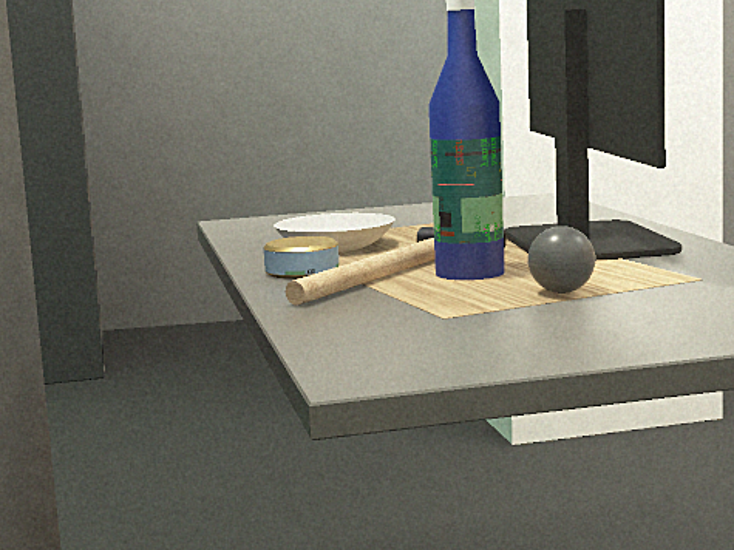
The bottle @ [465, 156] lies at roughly 4.2 ft from the camera.
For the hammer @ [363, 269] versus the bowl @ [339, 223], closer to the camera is the hammer.
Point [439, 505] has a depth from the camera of 8.5 ft.
